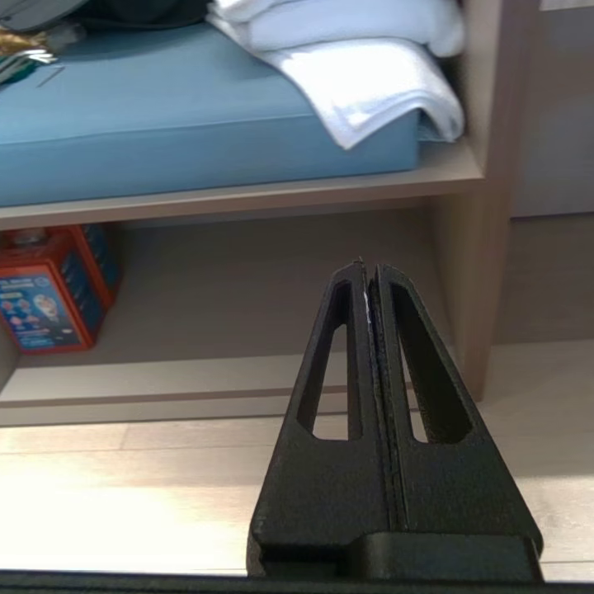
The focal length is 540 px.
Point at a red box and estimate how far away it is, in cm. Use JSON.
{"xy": [35, 281], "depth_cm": 86.3}
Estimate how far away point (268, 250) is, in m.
1.117
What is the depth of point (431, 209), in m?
1.075
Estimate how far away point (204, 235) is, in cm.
117.8
